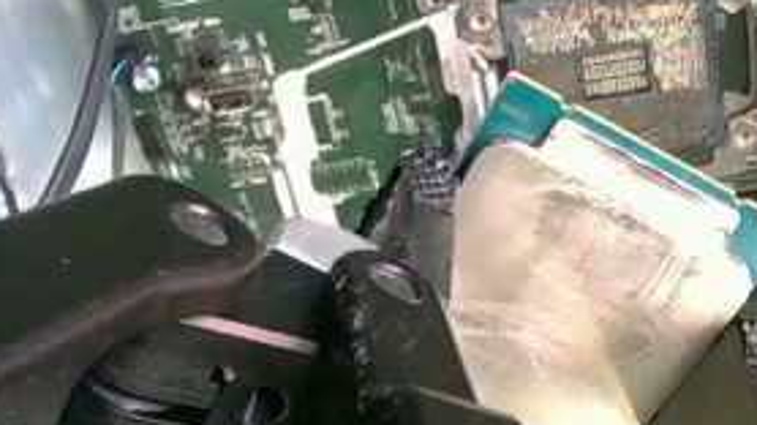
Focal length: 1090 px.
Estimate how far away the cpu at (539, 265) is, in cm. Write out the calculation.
Real size: about 3.9 cm
Opposite edges: (452, 215), (699, 358)
Apparent size = sqrt((699 - 452)^2 + (358 - 215)^2) = 285 px
Distance from the camera = focal length * real size / apparent size = 1090 * 3.9 / 285 = 14.9 cm
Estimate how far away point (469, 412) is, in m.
0.09
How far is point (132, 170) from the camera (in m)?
0.34
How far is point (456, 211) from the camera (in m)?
0.14
